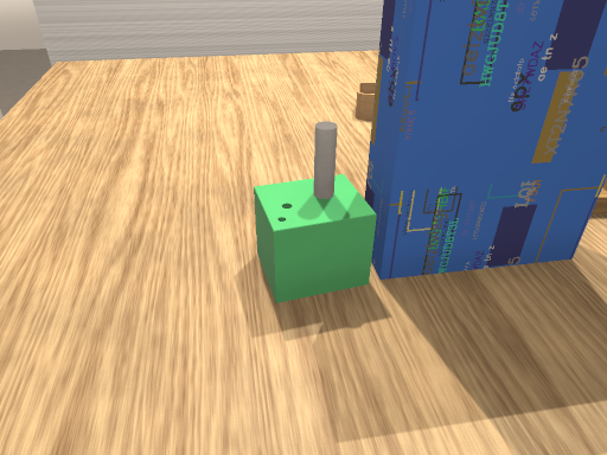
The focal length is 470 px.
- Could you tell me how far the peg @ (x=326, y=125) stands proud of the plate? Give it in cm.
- approx. 6 cm
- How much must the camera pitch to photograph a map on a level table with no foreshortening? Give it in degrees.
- approx. 56 degrees
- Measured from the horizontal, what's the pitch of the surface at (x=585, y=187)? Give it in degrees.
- approx. 90 degrees
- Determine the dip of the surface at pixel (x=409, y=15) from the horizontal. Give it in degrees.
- approx. 89 degrees
